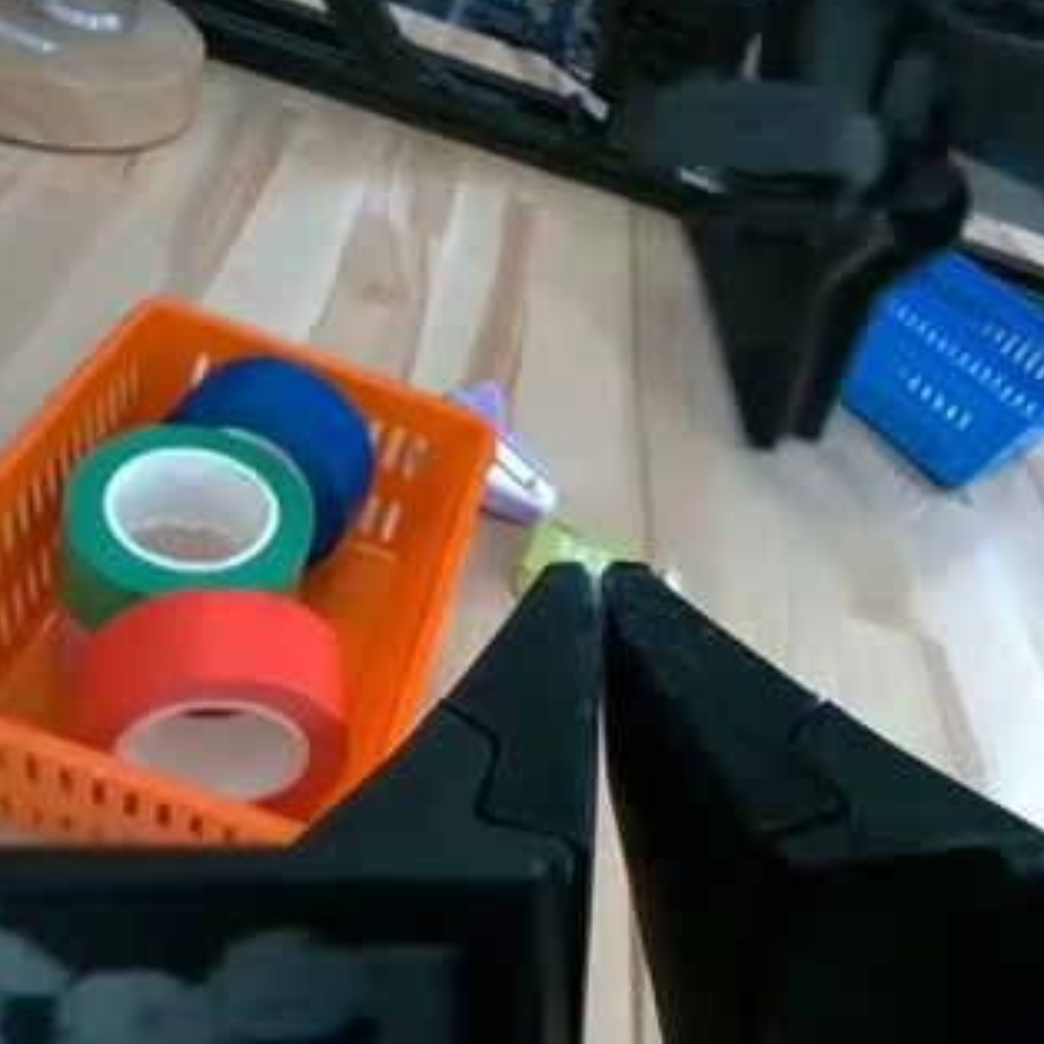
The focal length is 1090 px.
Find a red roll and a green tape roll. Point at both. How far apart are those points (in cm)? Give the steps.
Red roll: at (214, 663), depth: about 22.4 cm
Green tape roll: at (184, 497), depth: about 27.6 cm
Gap in the image plane: about 3.9 cm
Depth gap = 27.6 - 22.4 = 5.2 cm
Straight-line distance = sqrt(gap in the image plane^2 + depth gap^2) = sqrt(3.9^2 + 5.2^2) = 6.5 cm
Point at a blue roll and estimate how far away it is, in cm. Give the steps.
Pixel: (267, 397)
Edge pixels: (217, 368), (358, 509)
Span in the image = sqrt((358 - 217)^2 + (509 - 368)^2) = 199 px
Actual span: about 5.6 cm
Depth = focal length * actual span / span in the image = 1090 * 5.6 / 199 = 30.7 cm
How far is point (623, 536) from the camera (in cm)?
39.7
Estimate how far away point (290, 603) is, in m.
0.244
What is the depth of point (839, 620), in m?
0.401
